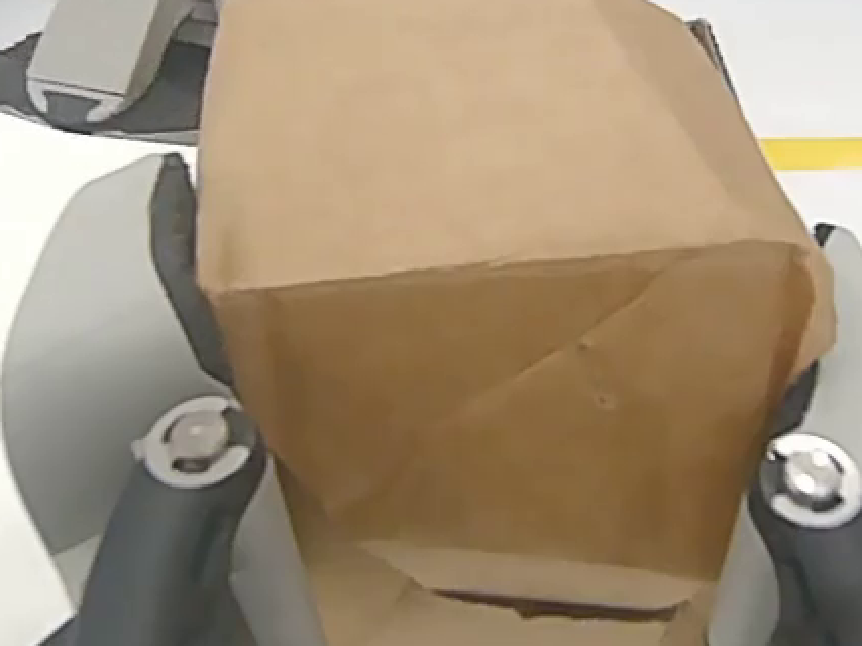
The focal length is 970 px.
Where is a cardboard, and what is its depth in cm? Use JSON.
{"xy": [517, 285], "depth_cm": 10.0}
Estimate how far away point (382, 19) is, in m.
0.136
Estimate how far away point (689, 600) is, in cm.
11.6
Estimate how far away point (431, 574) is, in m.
0.112
